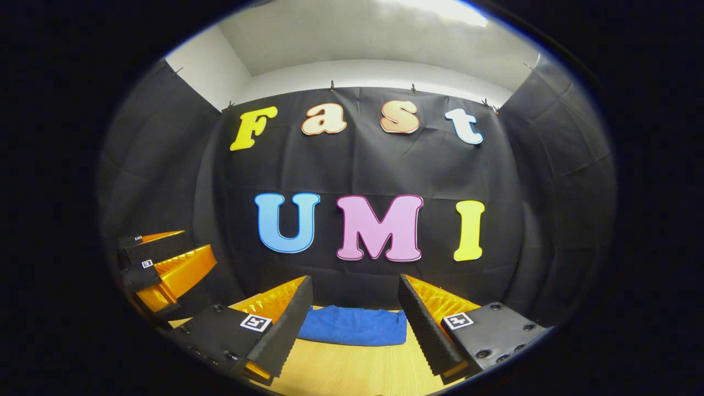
How far away from the viewer does the compact blue cloth garment at x=355, y=325 sit?

56.2 cm

Give an estimate of the distance between pixel x=446, y=155 and the compact blue cloth garment at x=355, y=325.

99.0 cm

Of pixel x=391, y=324 and pixel x=459, y=183, which lies nearer to the camera?

pixel x=391, y=324

Q: distance between pixel x=376, y=257 and pixel x=459, y=183?

56.7 cm

